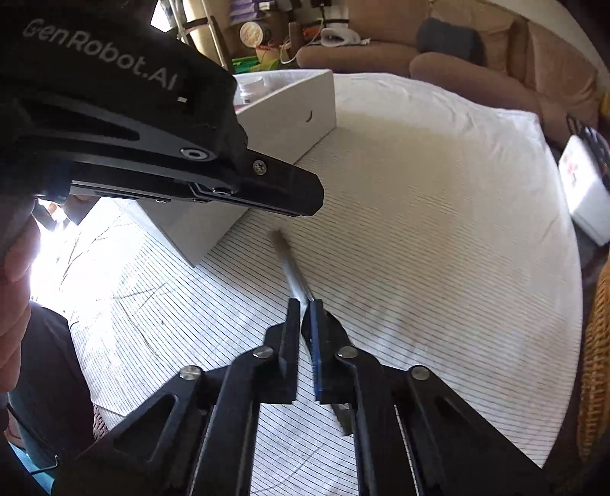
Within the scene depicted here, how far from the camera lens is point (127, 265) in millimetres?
208

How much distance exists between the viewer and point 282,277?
0.178 meters

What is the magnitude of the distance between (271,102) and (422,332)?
25.3cm

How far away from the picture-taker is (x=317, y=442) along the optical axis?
106 millimetres

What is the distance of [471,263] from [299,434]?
0.592 feet

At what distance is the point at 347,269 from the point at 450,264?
0.280 feet

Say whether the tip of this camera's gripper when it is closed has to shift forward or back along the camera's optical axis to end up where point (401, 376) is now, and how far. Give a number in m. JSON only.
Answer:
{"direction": "back", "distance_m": 0.063}

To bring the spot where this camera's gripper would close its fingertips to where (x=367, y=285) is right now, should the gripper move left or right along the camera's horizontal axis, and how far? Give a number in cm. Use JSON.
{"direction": "right", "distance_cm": 4.6}

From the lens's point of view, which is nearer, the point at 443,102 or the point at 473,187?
the point at 473,187

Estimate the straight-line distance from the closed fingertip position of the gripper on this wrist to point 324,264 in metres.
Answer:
0.057

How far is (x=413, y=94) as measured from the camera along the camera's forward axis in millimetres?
373

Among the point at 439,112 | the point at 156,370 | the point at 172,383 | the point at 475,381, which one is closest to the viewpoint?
the point at 172,383

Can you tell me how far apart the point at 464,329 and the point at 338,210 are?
14.7 centimetres

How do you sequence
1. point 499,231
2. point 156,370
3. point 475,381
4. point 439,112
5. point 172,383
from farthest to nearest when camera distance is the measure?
point 439,112 → point 499,231 → point 156,370 → point 475,381 → point 172,383

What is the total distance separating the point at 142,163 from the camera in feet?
0.175

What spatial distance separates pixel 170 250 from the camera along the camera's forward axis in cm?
20.2

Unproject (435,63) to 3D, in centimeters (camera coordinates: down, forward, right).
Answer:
(-76.0, 64.2, 55.0)

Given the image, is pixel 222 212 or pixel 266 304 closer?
pixel 266 304

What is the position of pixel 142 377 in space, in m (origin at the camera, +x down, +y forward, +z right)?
(0.108, 0.137, -0.132)

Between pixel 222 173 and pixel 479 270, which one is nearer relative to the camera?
pixel 222 173

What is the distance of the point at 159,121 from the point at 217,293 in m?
0.154

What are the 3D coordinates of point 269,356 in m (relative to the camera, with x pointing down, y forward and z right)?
(0.038, 0.074, -0.012)

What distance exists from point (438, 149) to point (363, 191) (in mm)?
141

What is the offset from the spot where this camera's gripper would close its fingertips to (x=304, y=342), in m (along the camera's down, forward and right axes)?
(0.026, 0.014, -0.001)

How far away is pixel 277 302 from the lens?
167mm

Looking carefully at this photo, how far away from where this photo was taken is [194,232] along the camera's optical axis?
18.4cm

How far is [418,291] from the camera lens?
0.156 metres
